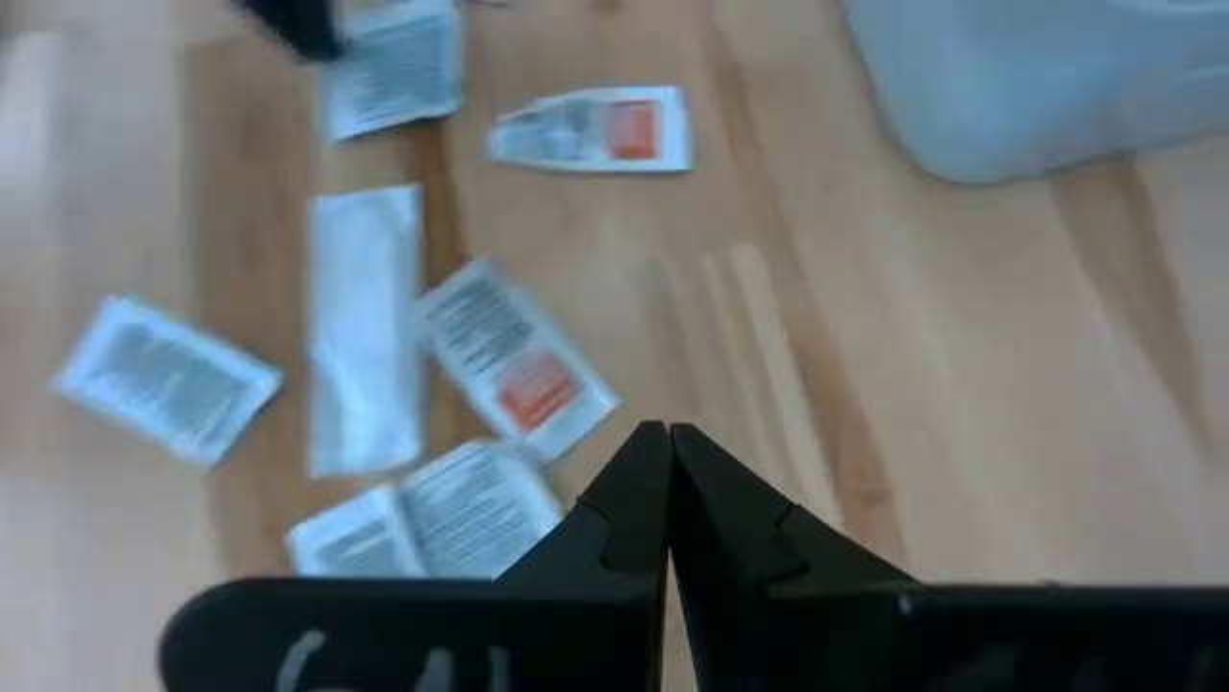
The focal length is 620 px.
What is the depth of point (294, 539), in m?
0.175
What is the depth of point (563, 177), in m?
0.200
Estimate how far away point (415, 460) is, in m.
0.179
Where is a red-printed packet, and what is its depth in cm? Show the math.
Location: (540, 395)
Edges: (444, 285), (577, 439)
Apparent span = √((577 - 444)² + (439 - 285)²) = 203 px
Real span ≈ 6.3 cm
Distance = focal length · real span / apparent span = 620 · 6.3 / 203 = 19.2 cm
